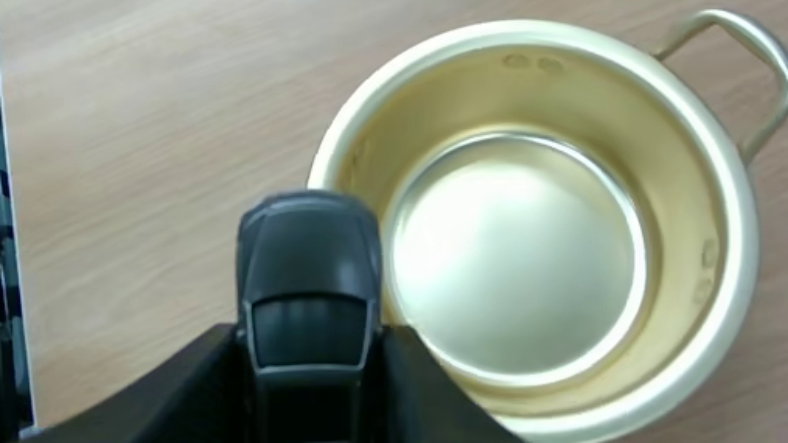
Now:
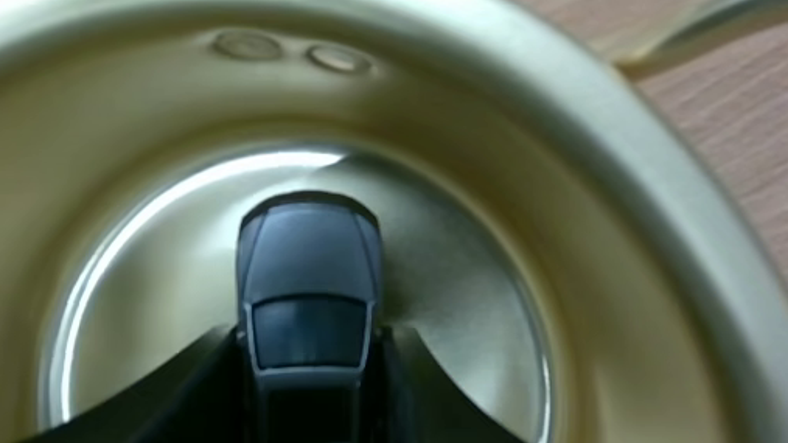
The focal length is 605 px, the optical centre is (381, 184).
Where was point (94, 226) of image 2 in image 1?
[418, 164]
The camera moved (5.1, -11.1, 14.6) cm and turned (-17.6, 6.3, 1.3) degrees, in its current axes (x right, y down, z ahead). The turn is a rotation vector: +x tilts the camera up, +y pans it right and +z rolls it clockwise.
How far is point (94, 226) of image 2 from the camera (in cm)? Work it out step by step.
Match in image 1: (418, 164)
Lens distortion: small
Without the rotation = (418, 164) rotated by (17.6, -6.3, -1.3) degrees = (348, -30)
Parallax in y = -30 - 226 = -256 px
Pixels from centre = -30 - 184 = -214 px
Depth = (focal length * move down - pixels from centre * move ahead) / parallax = (605 * (-11.1) - (-214) * 14.6) / (-256) = (-6715.5 - (-3124.4)) / (-256) = -3591.1 / (-256) = 14.0 cm
